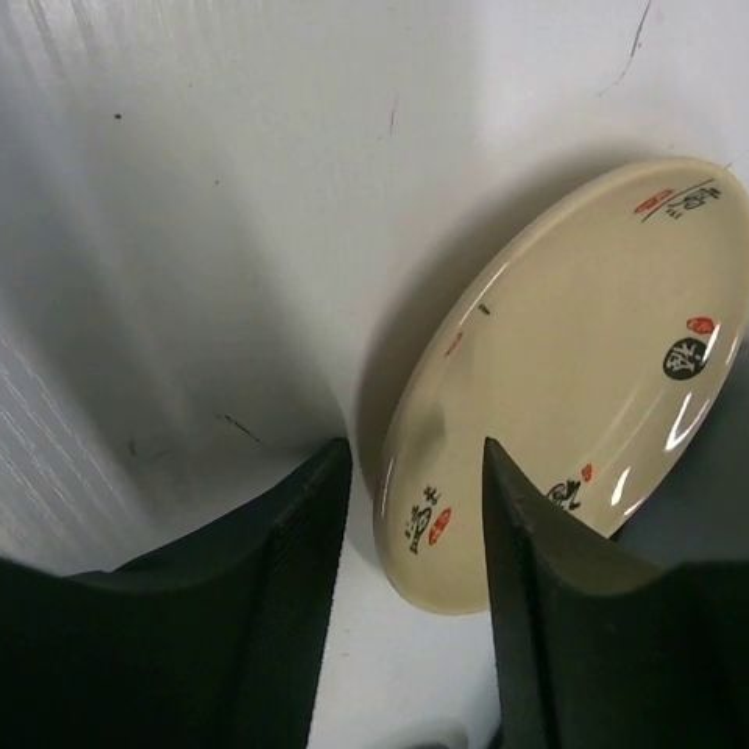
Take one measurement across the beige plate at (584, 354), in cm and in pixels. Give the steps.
Physical span ≈ 14.2 cm
Edges: (410, 600), (720, 167)
Span in pixels = √((720 - 410)² + (600 - 167)²) = 533 px
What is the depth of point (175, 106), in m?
0.09
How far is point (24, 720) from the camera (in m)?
0.04
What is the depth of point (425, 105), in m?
0.12
